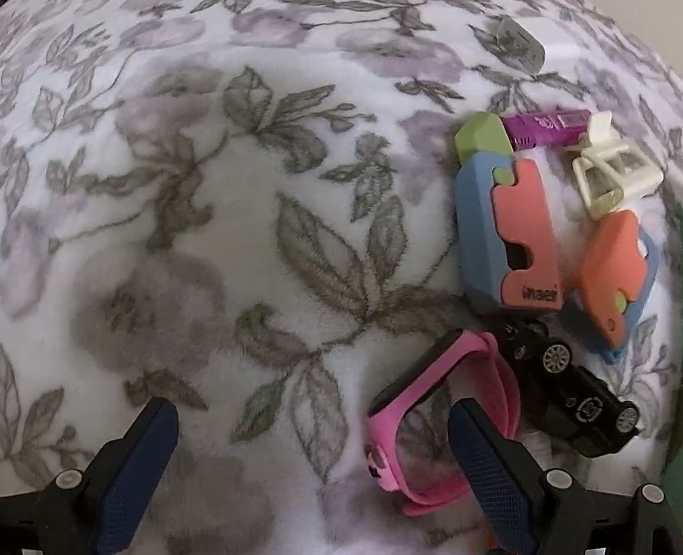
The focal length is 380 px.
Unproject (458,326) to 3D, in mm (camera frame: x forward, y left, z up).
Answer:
(141, -46, -19)

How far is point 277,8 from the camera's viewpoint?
203 millimetres

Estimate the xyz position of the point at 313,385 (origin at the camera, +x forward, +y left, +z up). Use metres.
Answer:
(0.131, 0.010, -0.039)

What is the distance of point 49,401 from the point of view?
0.391 feet

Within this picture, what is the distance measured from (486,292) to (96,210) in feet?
0.57

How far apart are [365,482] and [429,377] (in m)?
0.05

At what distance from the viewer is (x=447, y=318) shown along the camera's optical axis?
0.14 metres

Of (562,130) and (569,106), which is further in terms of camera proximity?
(569,106)

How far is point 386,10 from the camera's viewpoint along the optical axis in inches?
8.15

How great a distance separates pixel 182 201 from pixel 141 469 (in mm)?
113

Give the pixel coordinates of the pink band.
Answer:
(441,407)

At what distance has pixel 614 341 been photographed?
4.83 inches

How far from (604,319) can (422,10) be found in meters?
0.23

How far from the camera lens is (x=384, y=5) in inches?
8.25

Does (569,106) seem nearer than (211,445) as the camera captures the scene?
No

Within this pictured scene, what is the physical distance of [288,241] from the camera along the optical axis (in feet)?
0.49

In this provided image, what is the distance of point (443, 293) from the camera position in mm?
145

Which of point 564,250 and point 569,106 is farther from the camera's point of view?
point 569,106
